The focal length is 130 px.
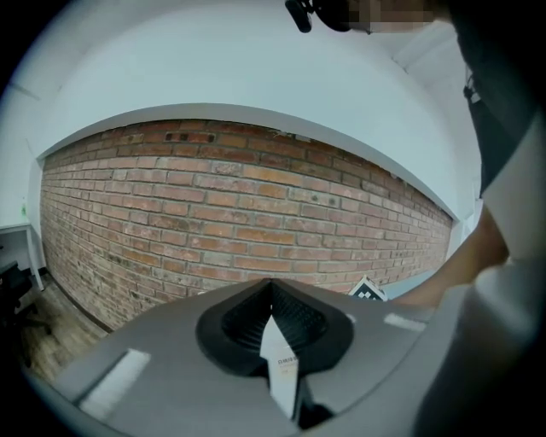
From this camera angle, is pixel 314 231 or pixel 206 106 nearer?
pixel 206 106

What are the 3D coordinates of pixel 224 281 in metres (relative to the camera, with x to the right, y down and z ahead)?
(-0.192, 0.259, 0.474)

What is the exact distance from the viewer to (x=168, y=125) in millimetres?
389

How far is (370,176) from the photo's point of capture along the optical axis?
55.2 centimetres

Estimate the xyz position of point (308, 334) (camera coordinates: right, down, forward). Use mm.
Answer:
(22, 72, 61)

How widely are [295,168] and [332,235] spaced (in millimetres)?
325

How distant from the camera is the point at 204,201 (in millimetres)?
446

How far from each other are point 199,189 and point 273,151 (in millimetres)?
320

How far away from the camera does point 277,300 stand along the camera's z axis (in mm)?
93

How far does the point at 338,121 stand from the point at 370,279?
0.815m

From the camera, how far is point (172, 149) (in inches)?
15.98

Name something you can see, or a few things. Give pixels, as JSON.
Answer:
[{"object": "small white packet", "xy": [281, 369]}]

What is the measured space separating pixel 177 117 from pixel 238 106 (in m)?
0.261

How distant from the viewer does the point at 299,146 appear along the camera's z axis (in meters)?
0.484

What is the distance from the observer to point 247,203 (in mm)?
470

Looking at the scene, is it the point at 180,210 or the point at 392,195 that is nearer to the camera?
the point at 180,210

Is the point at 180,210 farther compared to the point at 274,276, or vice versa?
the point at 274,276

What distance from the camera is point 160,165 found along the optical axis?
40.3cm
